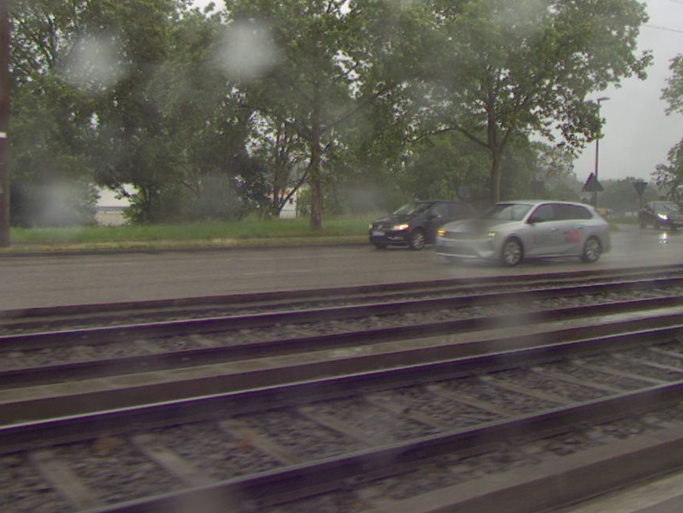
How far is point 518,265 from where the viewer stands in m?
17.4

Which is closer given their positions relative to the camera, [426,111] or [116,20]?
[116,20]

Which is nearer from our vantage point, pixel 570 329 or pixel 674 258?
pixel 570 329

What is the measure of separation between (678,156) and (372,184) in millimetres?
23410

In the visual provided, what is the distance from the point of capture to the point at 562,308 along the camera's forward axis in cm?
1083

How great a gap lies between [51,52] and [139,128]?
215 inches

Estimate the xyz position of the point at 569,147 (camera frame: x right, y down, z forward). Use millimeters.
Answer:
(11091, -5201, 39565)

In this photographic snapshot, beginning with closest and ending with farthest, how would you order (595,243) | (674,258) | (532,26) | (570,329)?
(570,329)
(674,258)
(595,243)
(532,26)

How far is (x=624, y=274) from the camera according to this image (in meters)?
15.8

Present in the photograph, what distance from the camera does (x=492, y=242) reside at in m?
18.1

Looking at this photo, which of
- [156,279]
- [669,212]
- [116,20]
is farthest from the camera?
[669,212]

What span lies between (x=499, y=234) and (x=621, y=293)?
4.53 m

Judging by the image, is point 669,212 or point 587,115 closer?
point 587,115

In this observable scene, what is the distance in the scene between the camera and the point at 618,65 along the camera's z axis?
1491 inches

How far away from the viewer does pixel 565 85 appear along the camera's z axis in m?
38.9

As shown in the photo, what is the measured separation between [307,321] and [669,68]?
179ft

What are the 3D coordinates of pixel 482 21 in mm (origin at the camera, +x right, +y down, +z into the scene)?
(5042, -8134, 28148)

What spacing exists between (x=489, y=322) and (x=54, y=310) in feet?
16.9

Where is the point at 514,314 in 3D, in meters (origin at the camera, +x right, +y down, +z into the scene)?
(2.13, 0.68, 10.19)

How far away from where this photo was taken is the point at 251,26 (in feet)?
90.4

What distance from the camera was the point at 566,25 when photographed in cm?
3230

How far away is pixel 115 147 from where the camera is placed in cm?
3889

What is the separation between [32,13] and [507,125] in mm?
23298
